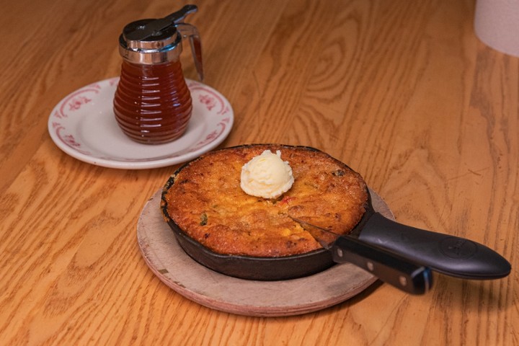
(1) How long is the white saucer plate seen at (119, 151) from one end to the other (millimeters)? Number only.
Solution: 170
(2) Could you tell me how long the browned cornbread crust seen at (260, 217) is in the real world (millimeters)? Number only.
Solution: 153
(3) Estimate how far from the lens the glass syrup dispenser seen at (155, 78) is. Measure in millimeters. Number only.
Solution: 989
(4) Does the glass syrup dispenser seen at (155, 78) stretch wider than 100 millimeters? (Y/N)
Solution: N.
